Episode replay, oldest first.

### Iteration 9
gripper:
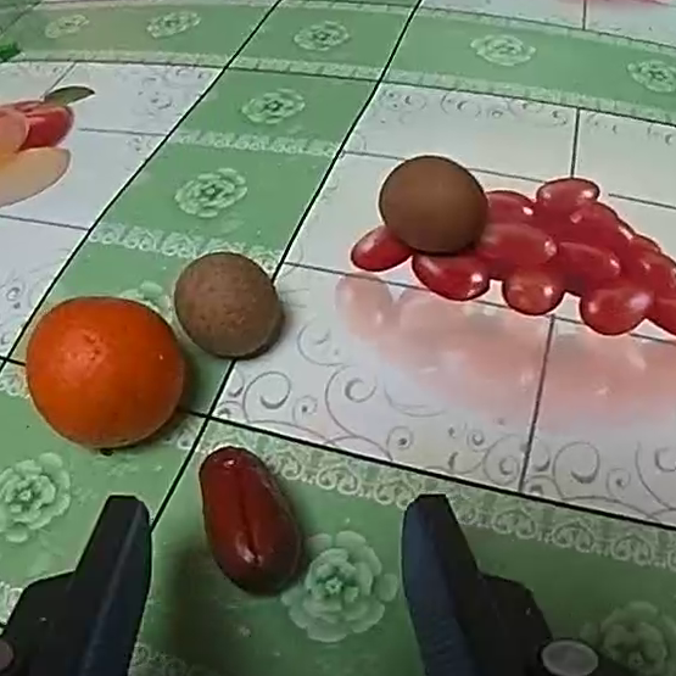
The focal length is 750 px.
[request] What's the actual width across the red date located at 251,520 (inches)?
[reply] 0.7

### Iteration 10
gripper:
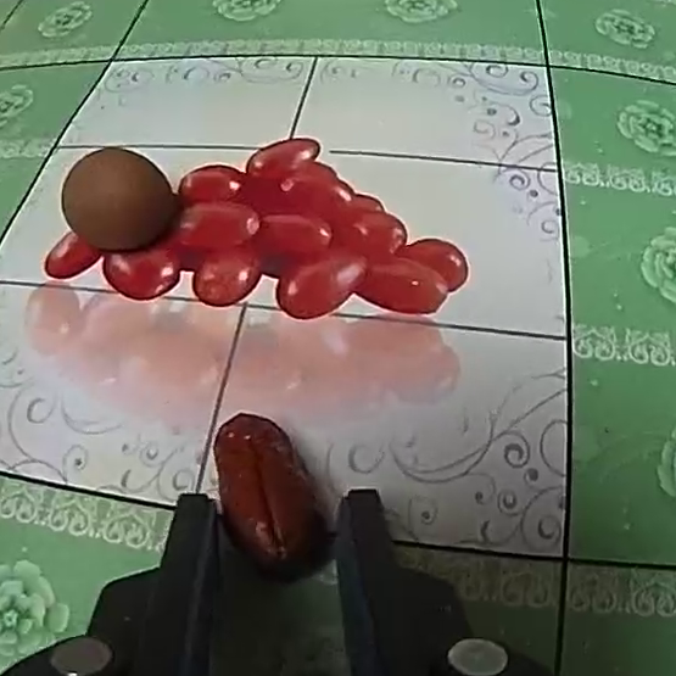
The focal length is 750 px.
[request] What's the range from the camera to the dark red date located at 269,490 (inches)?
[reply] 4.9
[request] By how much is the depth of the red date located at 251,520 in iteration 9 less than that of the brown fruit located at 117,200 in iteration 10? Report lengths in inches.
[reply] 1.2
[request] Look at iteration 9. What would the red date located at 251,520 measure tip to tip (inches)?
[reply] 1.2
